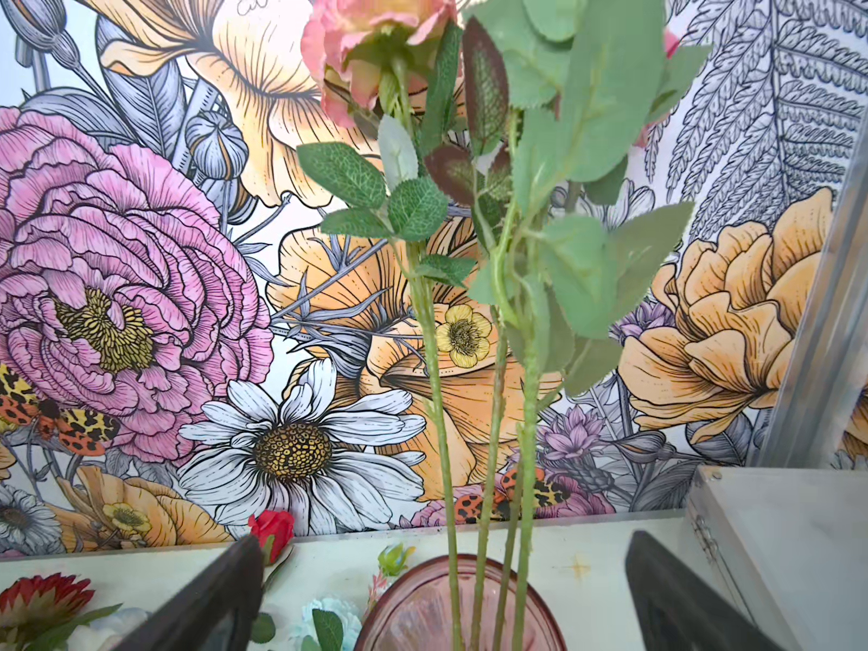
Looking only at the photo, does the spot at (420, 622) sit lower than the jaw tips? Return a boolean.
True.
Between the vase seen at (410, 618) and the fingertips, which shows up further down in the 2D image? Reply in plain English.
In the 2D image, the vase seen at (410, 618) appears further down.
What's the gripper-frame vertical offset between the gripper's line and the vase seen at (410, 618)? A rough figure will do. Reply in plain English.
The vase seen at (410, 618) is 5 inches down.
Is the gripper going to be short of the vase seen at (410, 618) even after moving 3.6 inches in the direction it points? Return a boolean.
false
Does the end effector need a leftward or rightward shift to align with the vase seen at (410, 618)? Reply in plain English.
Looks like left.
